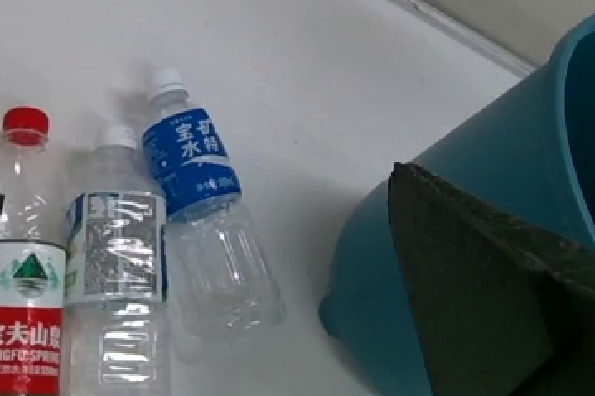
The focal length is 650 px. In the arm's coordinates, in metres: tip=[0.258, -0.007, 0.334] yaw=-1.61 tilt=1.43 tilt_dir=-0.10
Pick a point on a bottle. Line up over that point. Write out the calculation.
Bottle: pixel (224, 295)
Going straight down, the gripper lands at: (28, 360)
Gap right in the image: about 0.136 m
Gap up in the image: about 0.057 m
Image right, in the arm's axes = (cos(yaw), sin(yaw)) = (cos(-1.61), sin(-1.61)) = (-0.039, -0.999)
Image up, in the arm's axes = (-sin(yaw), cos(yaw)) = (0.999, -0.039)
Move = gap right * image right + gap up * image up = 0.136 * (-0.039, -0.999) + 0.057 * (0.999, -0.039) = (0.052, -0.138) m
New position = tip + move = (0.258, -0.007) + (0.052, -0.138) = (0.310, -0.145) m
Distance to move = sqrt(0.052^2 + (-0.138)^2) = 0.147 m
Already lined up (within 0.02 m)? 0.147 >= 0.02, so no
